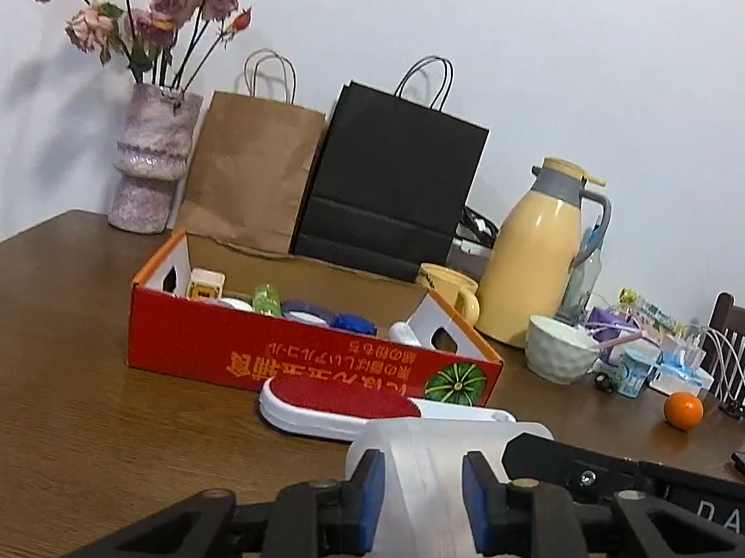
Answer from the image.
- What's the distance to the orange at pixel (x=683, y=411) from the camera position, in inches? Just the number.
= 26.3
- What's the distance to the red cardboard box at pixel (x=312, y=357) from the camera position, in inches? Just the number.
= 15.4
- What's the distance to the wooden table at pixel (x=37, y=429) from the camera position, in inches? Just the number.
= 9.4
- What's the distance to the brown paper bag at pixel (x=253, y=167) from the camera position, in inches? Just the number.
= 29.1
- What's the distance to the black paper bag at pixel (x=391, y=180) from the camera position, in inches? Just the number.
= 30.3
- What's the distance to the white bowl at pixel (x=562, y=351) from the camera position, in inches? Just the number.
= 26.0
